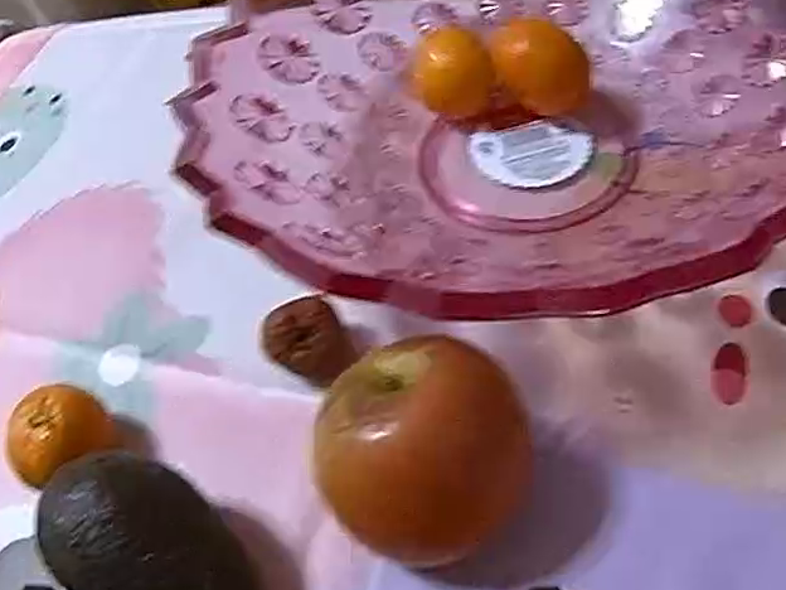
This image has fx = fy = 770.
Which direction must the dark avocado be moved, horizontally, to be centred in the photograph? Right.
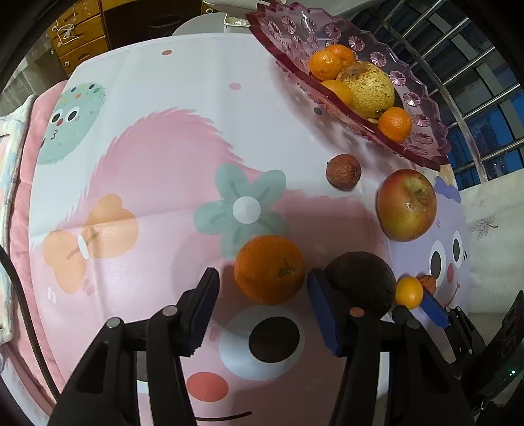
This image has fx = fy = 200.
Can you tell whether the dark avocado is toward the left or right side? Right.
